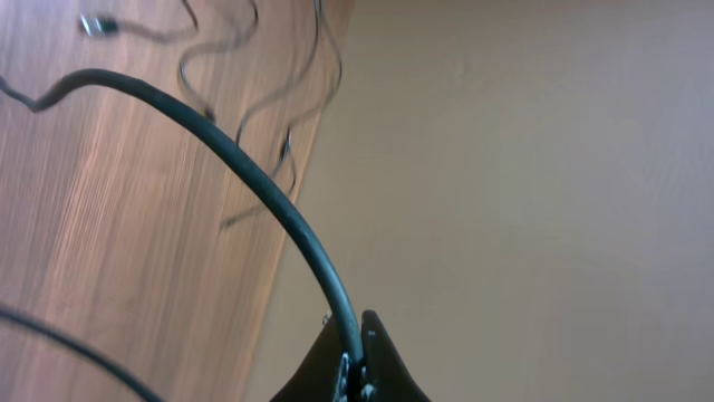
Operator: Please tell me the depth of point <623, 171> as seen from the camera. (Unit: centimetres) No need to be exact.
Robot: It's about 49 cm away.
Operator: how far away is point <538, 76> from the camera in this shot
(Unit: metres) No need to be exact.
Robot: I'd say 0.55 m.
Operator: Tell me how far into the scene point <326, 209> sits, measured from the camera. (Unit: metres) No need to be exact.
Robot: I'd say 0.67 m.
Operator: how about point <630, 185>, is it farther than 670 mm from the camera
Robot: nope
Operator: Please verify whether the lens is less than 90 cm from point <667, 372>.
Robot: yep
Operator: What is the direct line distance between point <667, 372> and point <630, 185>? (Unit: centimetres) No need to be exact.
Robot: The distance is about 24 cm.
